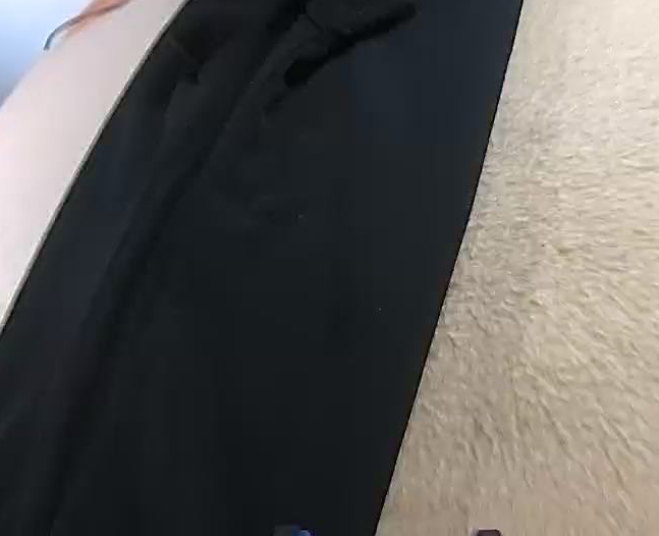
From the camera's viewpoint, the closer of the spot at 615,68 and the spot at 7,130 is the spot at 615,68.
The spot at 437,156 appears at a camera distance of 18 centimetres.
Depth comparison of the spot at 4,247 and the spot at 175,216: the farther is the spot at 4,247.
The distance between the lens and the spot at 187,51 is 29 centimetres.
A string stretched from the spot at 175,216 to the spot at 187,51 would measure 11 centimetres.
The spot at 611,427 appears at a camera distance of 12 centimetres.
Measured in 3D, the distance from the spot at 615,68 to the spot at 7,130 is 44 centimetres.
